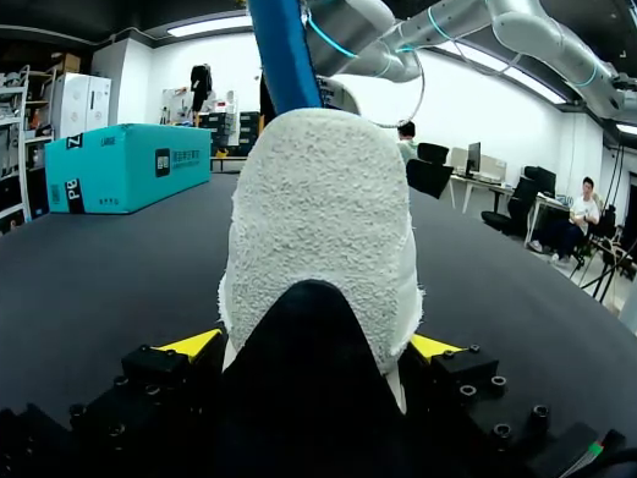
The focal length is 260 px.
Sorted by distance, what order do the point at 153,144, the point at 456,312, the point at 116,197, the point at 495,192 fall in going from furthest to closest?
the point at 495,192 → the point at 153,144 → the point at 116,197 → the point at 456,312

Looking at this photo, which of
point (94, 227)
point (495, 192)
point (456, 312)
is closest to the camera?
point (456, 312)

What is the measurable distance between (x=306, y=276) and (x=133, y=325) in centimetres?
14.0

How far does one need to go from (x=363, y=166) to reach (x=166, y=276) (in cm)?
19.7

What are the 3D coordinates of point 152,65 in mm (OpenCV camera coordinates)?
(-2424, -2560, 2555)

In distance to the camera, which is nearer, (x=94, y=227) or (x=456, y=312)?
(x=456, y=312)

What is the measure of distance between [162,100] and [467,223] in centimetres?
388.1

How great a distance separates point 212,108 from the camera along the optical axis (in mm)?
2735

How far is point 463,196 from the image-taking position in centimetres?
294.7

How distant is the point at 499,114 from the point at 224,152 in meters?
3.869

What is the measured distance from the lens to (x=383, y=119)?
113.12 inches

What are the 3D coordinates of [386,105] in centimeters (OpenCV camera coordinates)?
(85.9, -165.1, 282.8)

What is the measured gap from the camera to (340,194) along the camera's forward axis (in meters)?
0.075

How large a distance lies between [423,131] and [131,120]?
388.4 cm

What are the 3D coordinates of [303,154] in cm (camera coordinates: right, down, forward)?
(-0.4, -2.5, 7.5)

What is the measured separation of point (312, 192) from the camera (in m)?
0.075

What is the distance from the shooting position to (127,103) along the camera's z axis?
92.05 inches

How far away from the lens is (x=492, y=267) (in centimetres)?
27.2

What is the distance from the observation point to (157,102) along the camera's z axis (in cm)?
275.4

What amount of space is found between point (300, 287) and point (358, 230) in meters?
0.024

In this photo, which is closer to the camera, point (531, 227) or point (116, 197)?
point (116, 197)

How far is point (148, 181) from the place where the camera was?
39.9 centimetres

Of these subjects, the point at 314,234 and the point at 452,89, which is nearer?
the point at 314,234
